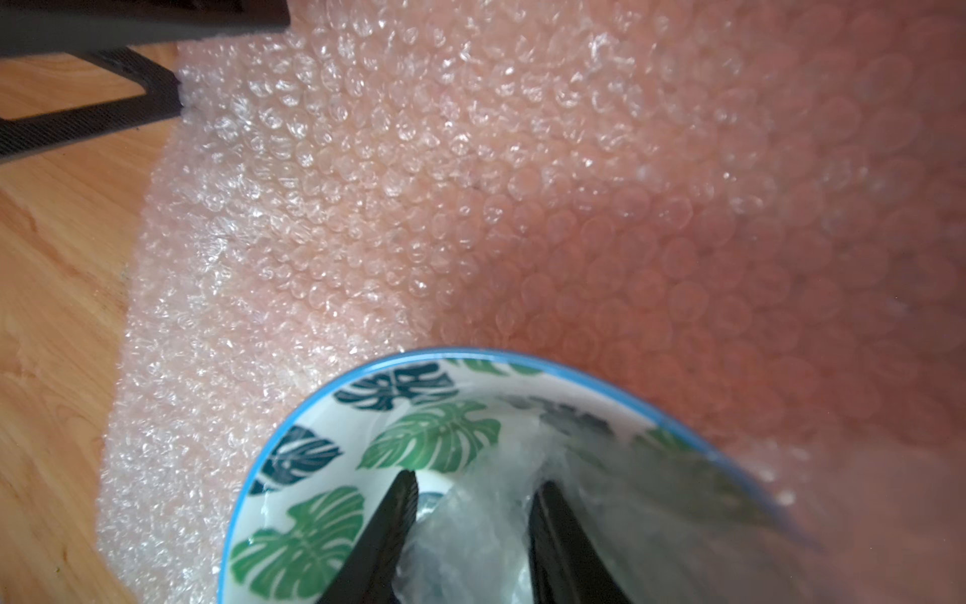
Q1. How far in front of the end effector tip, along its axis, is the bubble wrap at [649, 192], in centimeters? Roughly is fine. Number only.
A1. 3

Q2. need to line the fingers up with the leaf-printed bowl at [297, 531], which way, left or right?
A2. left

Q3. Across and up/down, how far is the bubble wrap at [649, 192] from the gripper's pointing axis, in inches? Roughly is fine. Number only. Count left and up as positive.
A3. [-2, 3]

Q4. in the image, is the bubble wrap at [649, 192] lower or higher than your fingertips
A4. higher

